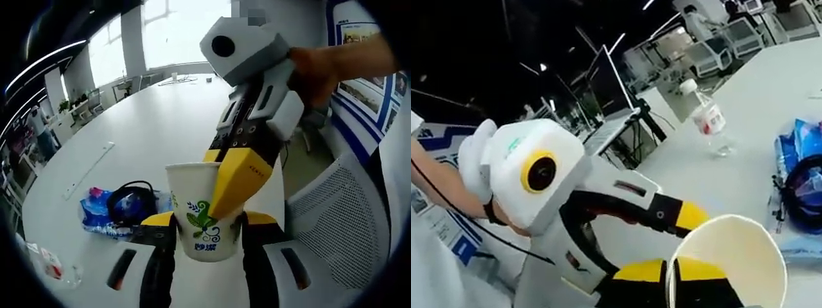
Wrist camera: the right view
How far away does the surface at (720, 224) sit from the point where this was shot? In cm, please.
Looks like 10 centimeters.
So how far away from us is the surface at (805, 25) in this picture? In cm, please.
I'd say 102 centimeters.
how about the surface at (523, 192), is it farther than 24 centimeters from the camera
No.
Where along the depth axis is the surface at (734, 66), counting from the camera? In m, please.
The depth is 2.61 meters.
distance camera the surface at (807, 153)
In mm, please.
The surface at (807, 153) sits about 197 millimeters away.
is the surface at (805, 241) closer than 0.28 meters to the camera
Yes.
